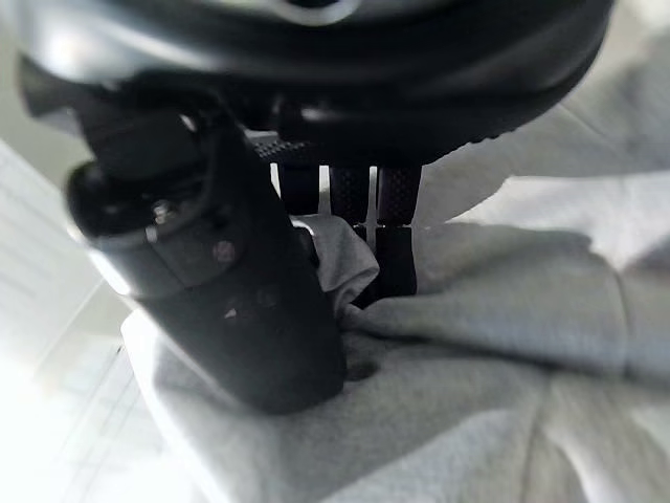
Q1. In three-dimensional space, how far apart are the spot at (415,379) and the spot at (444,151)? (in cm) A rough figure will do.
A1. 6 centimeters.

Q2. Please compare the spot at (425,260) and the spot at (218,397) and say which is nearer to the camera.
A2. The spot at (218,397).

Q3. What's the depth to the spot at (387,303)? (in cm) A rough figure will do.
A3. 10 centimeters.

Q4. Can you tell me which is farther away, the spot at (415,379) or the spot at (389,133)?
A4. The spot at (415,379).

